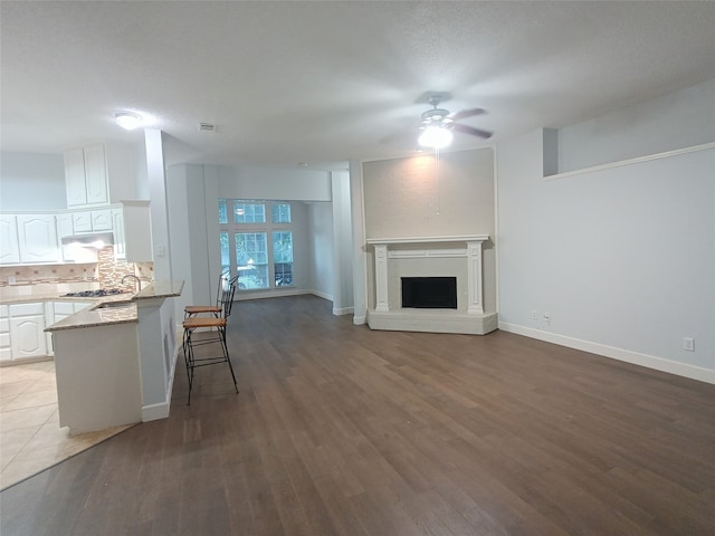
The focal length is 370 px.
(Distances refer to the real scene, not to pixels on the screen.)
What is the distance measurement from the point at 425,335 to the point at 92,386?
12.7 ft

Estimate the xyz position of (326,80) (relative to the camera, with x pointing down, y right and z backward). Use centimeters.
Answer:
(-148, -24, -293)

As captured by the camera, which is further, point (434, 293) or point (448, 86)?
point (434, 293)

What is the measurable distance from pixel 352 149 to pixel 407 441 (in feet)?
12.9

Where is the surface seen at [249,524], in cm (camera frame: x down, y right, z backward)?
(128, -54, -186)

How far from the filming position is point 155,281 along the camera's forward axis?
4027mm

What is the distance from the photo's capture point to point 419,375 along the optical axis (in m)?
3.76

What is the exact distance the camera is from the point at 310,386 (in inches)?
141

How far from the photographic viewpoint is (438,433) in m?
2.65

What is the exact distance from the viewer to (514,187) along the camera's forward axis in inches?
200

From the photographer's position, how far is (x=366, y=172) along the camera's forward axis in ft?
19.4

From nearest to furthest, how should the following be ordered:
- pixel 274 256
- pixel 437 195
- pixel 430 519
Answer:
1. pixel 430 519
2. pixel 437 195
3. pixel 274 256

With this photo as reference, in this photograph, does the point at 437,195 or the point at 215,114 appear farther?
the point at 437,195

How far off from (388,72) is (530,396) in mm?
2884

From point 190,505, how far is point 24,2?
274cm

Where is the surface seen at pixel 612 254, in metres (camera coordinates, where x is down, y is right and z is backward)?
(-0.15, 2.73, -3.98)

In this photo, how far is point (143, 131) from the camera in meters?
4.05

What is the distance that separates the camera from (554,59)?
107 inches

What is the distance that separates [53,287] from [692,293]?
712cm

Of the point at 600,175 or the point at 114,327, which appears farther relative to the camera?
the point at 600,175

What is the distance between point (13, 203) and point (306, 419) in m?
4.80

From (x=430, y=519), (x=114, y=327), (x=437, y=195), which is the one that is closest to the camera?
(x=430, y=519)

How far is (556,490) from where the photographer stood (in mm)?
2012
